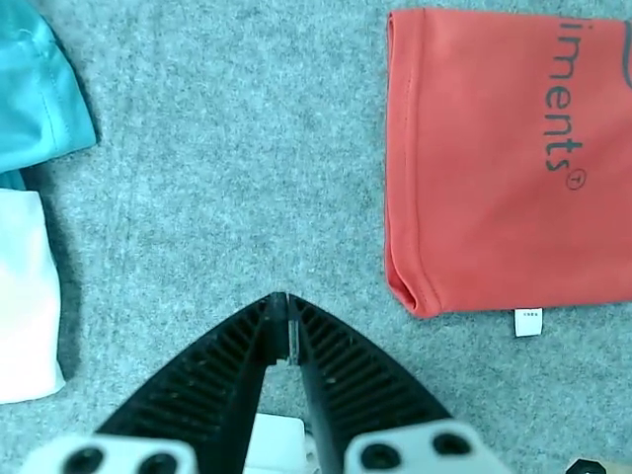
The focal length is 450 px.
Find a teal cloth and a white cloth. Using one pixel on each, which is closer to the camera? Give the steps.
Teal cloth: pixel (44, 118), depth ≈ 20.5 cm
White cloth: pixel (32, 375), depth ≈ 23.1 cm
Depths: 20.5 < 23.1
Closer: teal cloth
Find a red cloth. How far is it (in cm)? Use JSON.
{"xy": [510, 108], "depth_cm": 22.6}
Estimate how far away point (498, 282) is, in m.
0.238
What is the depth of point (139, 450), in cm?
7.2
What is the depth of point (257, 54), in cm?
22.6
